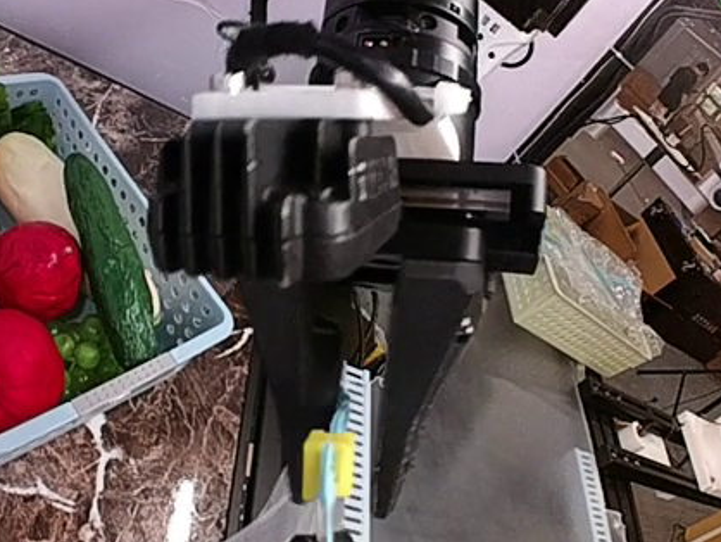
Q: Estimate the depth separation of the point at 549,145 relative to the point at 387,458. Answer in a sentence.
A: Depth difference is 60.3cm.
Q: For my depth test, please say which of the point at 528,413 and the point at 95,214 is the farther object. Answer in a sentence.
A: I'd go with the point at 528,413.
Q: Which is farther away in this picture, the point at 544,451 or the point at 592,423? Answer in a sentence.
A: The point at 592,423 is deeper.
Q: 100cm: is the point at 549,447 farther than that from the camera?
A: No.
